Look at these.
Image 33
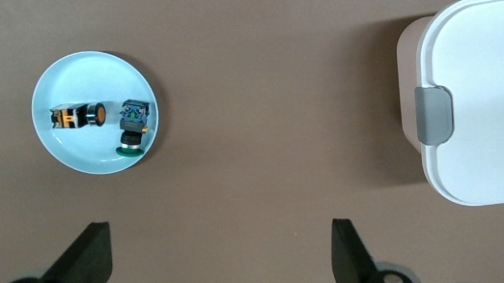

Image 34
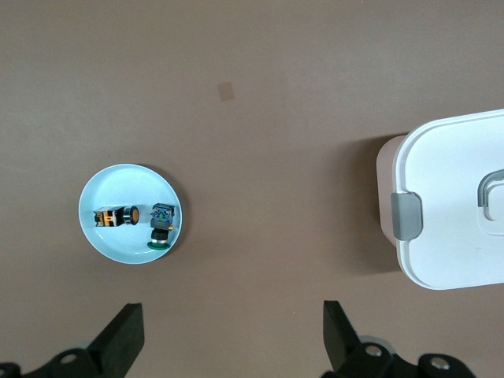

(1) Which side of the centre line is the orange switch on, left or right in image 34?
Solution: left
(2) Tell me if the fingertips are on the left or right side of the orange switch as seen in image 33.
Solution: right
